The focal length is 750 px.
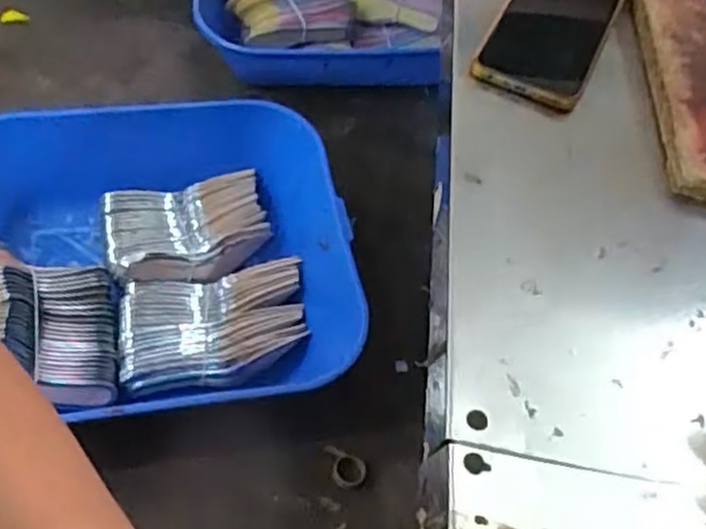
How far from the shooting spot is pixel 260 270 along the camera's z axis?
1.140 meters

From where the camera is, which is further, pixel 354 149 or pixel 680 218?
pixel 354 149

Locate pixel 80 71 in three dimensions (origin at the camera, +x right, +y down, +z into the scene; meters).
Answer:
(-0.550, -0.390, 1.434)

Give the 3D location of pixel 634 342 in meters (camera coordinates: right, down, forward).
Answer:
(0.148, 0.041, 0.424)

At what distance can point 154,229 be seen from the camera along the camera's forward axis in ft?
3.907

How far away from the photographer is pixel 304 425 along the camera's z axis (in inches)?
44.68

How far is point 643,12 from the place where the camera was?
1.853 ft

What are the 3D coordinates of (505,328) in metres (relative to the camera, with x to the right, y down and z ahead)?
(0.079, 0.034, 0.416)

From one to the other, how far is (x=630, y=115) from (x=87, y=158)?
93.1 centimetres

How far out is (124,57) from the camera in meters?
1.516

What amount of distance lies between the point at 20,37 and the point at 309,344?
3.109 ft

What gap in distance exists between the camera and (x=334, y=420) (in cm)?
114.5

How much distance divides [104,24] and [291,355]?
0.897 metres

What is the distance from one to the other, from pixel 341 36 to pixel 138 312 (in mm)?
721

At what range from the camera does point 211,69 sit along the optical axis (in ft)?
4.919

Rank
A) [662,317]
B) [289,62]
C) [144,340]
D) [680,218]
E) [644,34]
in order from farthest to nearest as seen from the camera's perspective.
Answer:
1. [289,62]
2. [144,340]
3. [644,34]
4. [680,218]
5. [662,317]

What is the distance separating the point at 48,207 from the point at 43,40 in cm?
50.6

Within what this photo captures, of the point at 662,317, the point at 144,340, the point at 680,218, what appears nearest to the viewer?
the point at 662,317

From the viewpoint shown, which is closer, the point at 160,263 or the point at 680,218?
the point at 680,218

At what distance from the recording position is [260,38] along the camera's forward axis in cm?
144.7

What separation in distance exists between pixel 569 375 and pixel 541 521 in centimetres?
8.1

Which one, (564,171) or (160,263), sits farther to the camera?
(160,263)

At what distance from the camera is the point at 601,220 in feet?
1.544
